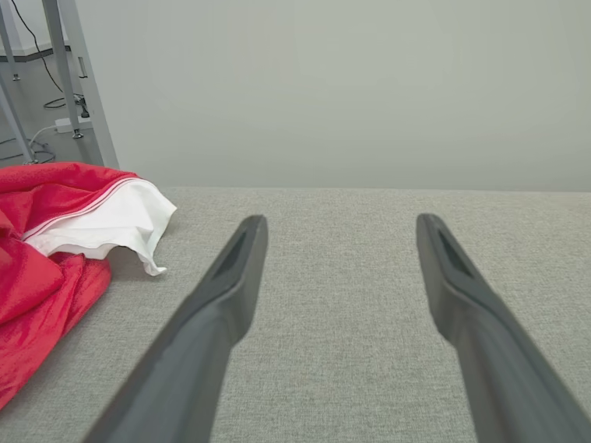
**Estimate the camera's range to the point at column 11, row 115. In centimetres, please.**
Roughly 129 centimetres

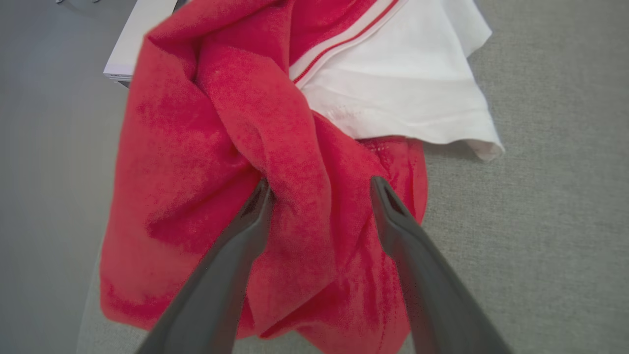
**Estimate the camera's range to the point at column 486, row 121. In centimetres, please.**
Roughly 11 centimetres

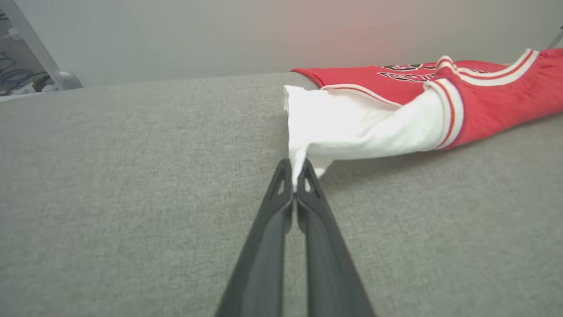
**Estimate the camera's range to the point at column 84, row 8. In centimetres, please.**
Roughly 36 centimetres

